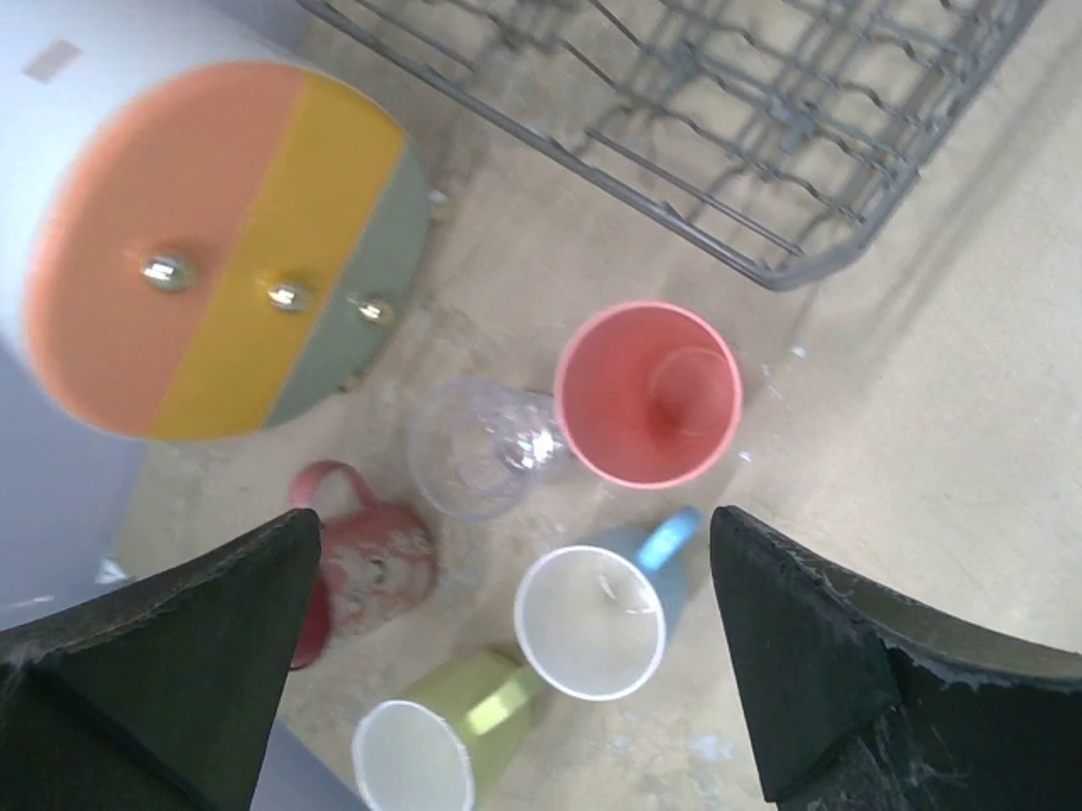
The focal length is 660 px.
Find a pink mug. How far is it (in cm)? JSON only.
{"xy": [377, 561], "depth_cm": 43.9}
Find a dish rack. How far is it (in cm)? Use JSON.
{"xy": [768, 127], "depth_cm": 39.1}
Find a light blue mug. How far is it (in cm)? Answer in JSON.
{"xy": [599, 607], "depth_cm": 44.2}
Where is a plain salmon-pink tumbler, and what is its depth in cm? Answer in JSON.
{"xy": [648, 375], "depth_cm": 41.6}
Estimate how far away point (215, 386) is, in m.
0.38
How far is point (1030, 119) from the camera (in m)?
0.35
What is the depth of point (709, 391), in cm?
41.4
